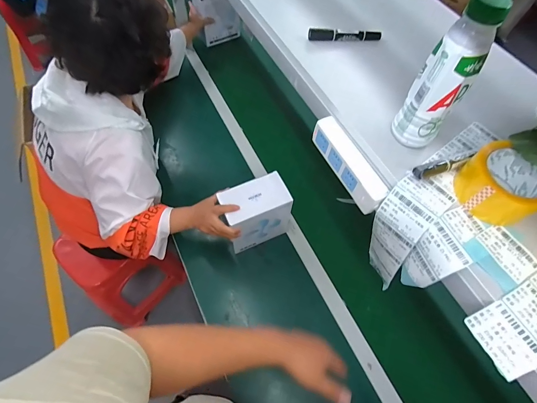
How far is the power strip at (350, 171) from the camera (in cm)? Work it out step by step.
Edge pixels: (316, 123), (378, 205)
Physical size across the line of sight ≈ 16.8 cm
Size in pixels = √((378 − 316)² + (205 − 123)²) = 103 px
Focal length ≈ 310 px
Depth = focal length × physical size ÷ size in pixels = 310 × 16.8 ÷ 103 = 50.6 cm
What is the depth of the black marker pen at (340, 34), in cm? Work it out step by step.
Edge pixels: (307, 34), (381, 37)
Physical size across the line of sight ≈ 14.1 cm
Size in pixels = √((381 − 307)² + (37 − 34)²) = 74 px
Depth = focal length × physical size ÷ size in pixels = 310 × 14.1 ÷ 74 = 59.1 cm
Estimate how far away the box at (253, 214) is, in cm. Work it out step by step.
Edge pixels: (226, 222), (292, 197)
Physical size across the line of sight ≈ 18.5 cm
Size in pixels = √((292 − 226)² + (222 − 197)²) = 71 px
Depth = focal length × physical size ÷ size in pixels = 310 × 18.5 ÷ 71 = 80.8 cm
